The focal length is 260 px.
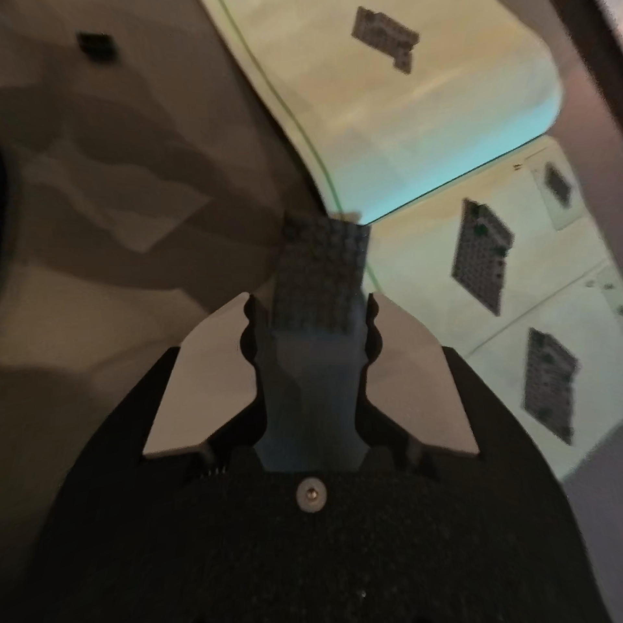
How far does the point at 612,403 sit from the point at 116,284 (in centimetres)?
31.8

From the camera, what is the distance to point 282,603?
0.124 ft

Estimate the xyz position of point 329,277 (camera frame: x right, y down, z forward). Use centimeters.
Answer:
(1.0, -1.9, 14.5)

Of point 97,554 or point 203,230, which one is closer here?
point 97,554

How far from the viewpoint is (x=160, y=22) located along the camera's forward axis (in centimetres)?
15.1

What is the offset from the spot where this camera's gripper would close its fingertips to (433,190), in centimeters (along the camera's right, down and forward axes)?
(7.8, -6.9, 2.3)

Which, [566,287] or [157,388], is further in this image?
[566,287]

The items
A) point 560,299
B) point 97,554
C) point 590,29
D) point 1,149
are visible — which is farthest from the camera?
point 590,29

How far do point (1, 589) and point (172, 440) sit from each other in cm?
15.0

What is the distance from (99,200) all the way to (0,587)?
0.605 feet

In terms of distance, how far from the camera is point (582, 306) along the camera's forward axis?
0.180 m

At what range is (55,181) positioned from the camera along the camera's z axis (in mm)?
135

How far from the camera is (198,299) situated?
14.2 cm

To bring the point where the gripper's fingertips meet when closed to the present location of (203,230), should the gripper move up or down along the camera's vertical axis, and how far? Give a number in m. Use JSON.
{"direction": "up", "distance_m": 0.036}

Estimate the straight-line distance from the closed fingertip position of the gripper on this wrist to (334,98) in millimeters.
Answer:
114

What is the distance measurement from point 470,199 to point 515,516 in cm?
17.7

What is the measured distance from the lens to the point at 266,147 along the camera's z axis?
155mm

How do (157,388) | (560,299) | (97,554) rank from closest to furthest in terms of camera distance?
(97,554), (157,388), (560,299)

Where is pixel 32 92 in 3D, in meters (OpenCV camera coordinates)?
(-0.146, -0.115, 0.137)

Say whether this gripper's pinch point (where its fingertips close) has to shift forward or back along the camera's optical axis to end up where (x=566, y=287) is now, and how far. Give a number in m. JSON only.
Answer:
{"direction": "forward", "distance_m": 0.035}

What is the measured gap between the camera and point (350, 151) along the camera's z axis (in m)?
0.144

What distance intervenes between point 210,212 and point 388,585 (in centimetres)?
16.0

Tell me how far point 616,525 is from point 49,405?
1.127ft

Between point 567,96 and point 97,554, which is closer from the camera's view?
point 97,554

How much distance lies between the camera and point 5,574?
0.117 meters

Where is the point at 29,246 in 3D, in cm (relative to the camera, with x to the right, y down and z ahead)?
(-14.1, -3.2, 13.1)

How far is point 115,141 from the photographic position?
142 mm
